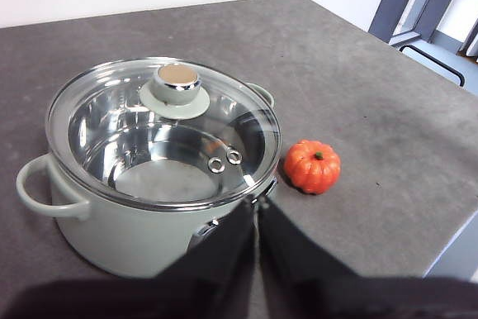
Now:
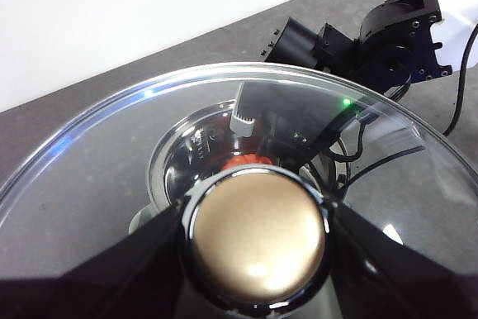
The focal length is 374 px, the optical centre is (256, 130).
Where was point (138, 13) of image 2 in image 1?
out of view
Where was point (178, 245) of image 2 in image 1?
on the gripper
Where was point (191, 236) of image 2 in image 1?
moved
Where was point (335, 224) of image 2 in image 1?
on the gripper
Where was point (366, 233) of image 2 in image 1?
on the gripper
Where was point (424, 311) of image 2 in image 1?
on the gripper
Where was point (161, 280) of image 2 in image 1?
on the gripper
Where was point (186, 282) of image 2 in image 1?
on the gripper
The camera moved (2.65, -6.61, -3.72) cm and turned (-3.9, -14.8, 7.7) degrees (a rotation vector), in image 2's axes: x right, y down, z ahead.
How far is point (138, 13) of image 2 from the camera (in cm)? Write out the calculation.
Same point in image 1: out of view, so can't triangulate
Depth by eye ~ 82.6 cm
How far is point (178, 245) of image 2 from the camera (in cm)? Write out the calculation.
Same point in image 1: it moves with the camera, so can't triangulate
Depth by eye ~ 10.8 cm
